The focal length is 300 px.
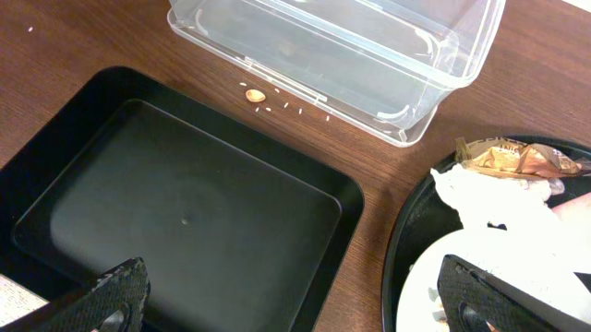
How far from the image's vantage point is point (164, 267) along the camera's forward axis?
254mm

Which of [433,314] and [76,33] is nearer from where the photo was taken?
[433,314]

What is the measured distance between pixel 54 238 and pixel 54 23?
0.25 m

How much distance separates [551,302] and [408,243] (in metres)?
0.13

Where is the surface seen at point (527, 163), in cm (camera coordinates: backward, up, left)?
(-27.0, 0.3, -21.0)

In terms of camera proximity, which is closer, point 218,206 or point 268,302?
point 268,302

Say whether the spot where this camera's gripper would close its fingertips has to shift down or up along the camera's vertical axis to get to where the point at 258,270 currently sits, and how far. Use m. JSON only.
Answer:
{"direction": "down", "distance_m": 0.057}

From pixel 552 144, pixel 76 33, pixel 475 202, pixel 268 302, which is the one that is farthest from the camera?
pixel 76 33

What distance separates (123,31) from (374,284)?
38.4cm

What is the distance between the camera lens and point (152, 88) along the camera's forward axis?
0.942 feet

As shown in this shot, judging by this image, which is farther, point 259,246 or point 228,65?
point 228,65

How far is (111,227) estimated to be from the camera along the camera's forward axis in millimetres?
262

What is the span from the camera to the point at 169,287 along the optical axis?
0.817 feet

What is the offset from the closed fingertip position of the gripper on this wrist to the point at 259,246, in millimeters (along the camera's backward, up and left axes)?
(-173, -38, 33)

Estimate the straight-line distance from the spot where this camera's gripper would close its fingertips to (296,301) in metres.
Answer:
0.18

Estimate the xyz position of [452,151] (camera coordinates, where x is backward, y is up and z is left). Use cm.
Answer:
(-32.7, 1.7, -17.1)

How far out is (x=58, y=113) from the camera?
0.26 metres

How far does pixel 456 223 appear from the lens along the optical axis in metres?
0.29

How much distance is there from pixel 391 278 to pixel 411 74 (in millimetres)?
169

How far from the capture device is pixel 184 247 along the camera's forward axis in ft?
0.86

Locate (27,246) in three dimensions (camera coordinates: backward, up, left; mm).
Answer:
(-250, -67, 227)

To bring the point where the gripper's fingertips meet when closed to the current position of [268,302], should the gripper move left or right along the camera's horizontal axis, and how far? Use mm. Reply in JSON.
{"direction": "left", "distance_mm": 23}

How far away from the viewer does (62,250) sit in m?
0.25

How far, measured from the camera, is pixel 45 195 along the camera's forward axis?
26.6cm

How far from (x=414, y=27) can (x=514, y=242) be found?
278 mm

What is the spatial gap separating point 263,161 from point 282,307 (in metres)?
0.13

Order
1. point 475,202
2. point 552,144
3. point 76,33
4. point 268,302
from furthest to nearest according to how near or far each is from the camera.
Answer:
1. point 76,33
2. point 552,144
3. point 475,202
4. point 268,302
